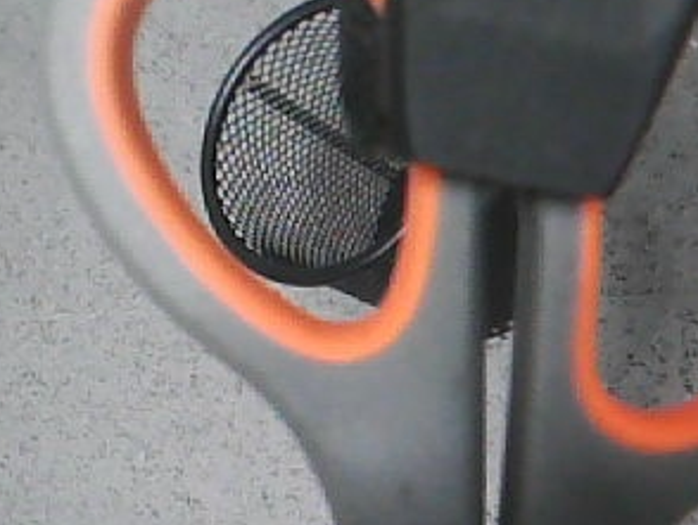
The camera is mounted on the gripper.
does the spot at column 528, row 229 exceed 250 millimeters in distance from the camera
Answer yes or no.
no
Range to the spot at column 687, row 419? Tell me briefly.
Approximately 105 millimeters.
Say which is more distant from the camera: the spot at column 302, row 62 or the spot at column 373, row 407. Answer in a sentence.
The spot at column 302, row 62 sits farther back.
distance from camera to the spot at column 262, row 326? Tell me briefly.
About 104 millimeters from the camera.
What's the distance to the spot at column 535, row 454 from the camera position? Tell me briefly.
105 millimeters.
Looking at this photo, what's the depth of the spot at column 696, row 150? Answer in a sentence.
Its depth is about 382 millimeters.
